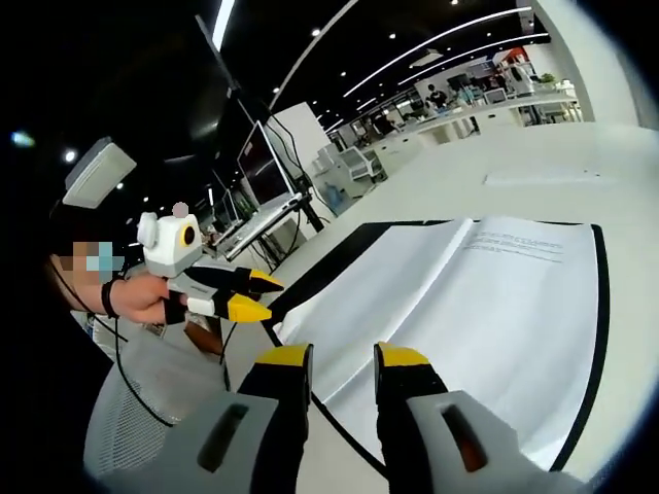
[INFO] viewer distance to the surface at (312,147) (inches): 166.4
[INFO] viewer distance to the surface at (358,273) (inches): 13.4
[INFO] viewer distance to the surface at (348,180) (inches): 143.1
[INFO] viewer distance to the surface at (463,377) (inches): 4.7
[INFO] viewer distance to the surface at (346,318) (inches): 10.3
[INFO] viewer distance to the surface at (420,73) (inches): 160.7
